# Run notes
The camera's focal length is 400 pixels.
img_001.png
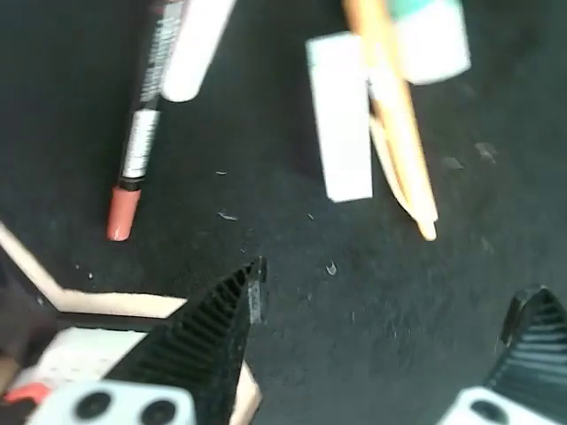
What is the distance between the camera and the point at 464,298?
Approximately 22.1 cm.
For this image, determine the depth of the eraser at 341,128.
Approximately 17.5 cm.
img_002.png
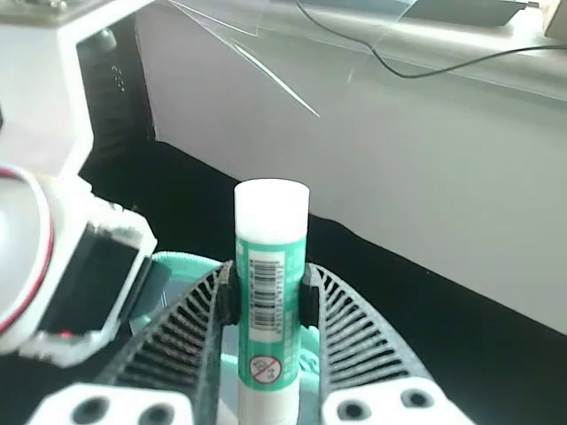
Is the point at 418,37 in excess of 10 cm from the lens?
Yes.
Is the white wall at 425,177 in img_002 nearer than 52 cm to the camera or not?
Yes.
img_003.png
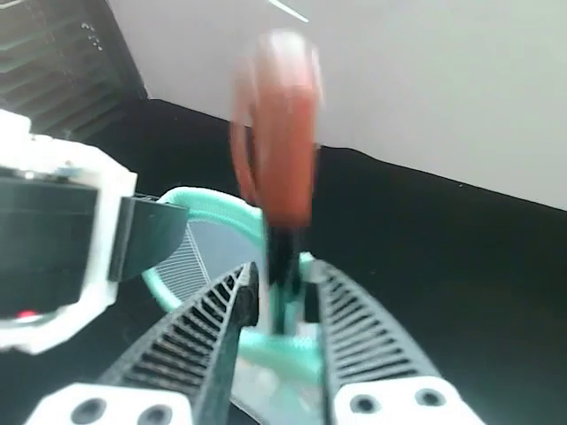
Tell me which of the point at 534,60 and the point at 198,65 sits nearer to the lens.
The point at 534,60.
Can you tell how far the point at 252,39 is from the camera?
Approximately 37.7 cm.
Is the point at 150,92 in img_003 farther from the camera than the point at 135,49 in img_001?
Yes.
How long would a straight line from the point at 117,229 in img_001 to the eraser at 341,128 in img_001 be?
Approximately 11.3 cm.
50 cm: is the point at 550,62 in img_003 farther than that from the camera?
No.
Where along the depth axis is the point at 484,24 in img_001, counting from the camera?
Approximately 16.7 cm.
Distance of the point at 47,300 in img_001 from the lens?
Approximately 20.6 cm.
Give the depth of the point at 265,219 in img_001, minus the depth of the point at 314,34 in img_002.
-13.3 cm.
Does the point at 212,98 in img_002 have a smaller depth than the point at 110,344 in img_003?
No.
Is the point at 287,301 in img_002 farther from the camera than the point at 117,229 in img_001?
No.
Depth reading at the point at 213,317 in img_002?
Approximately 10.6 cm.
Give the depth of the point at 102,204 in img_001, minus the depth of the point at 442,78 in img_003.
-12.0 cm.
